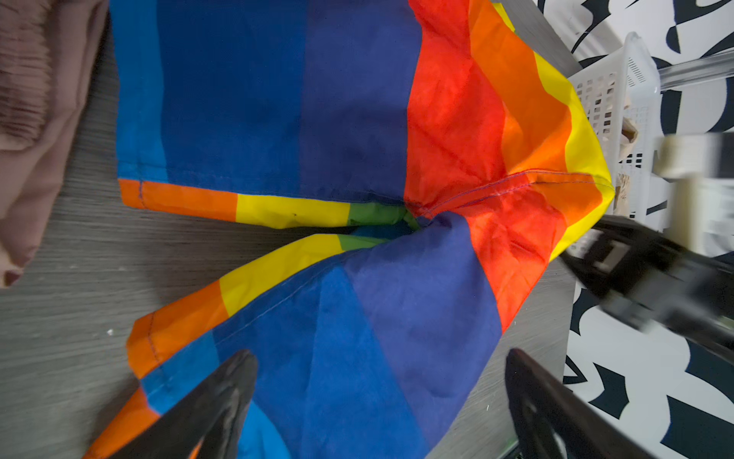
Prompt: Guess how far the spot at pixel (636, 17) is from the lens.
Response: ~44.6 cm

Prompt: the depth at the spot at pixel (543, 235)?
Response: ~18.1 cm

Prompt: The spot at pixel (262, 70) — depth?
Response: ~15.6 cm

Prompt: Say the depth of the spot at pixel (319, 347).
Response: ~13.4 cm

Prompt: Is the gap between the camera and the spot at pixel (213, 305) smaller than 8 cm? (Y/N)
Response: N

Prompt: Which object lies further away from the lens, the spot at pixel (619, 376) or the spot at pixel (389, 213)?
Response: the spot at pixel (619, 376)

